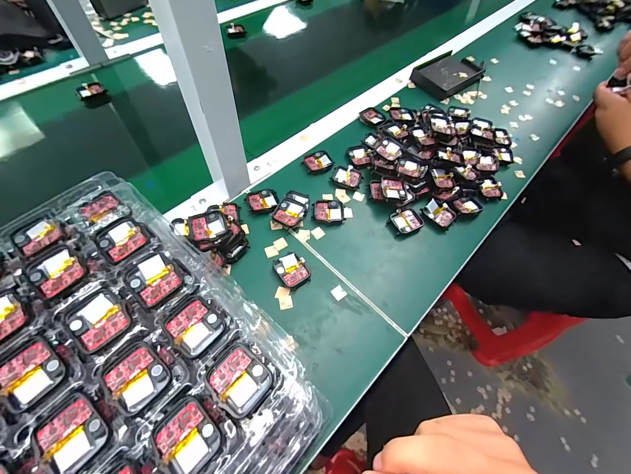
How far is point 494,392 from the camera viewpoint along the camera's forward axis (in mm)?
1004

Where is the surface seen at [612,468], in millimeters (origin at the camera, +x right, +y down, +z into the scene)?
(942, 735, 918)

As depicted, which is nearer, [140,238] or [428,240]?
[140,238]

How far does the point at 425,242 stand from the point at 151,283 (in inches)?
13.47

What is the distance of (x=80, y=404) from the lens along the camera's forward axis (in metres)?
0.201

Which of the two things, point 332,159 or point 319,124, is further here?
point 319,124

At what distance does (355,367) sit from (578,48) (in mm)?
957

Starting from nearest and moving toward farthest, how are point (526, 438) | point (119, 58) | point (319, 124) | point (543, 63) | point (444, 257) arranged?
point (444, 257), point (319, 124), point (119, 58), point (543, 63), point (526, 438)

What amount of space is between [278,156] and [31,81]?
1.617 ft

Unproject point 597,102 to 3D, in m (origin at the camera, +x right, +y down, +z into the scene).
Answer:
(0.519, -0.248, 0.533)

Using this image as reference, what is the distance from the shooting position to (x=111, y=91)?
619 millimetres

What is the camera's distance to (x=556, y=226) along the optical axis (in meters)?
0.654

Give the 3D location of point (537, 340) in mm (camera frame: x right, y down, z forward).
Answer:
(731, 340, 952)

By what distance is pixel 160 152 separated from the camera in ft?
2.601

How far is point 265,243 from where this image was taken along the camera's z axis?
15.49 inches

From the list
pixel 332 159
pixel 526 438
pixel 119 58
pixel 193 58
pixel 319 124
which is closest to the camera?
pixel 193 58

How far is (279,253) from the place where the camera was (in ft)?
1.265

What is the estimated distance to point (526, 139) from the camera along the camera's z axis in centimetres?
55.5

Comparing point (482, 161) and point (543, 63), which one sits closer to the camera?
point (482, 161)

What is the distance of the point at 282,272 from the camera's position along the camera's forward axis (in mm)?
362

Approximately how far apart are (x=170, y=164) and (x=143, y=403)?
72.9 centimetres

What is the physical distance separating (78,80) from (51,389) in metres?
0.625

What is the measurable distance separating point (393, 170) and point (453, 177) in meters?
0.097
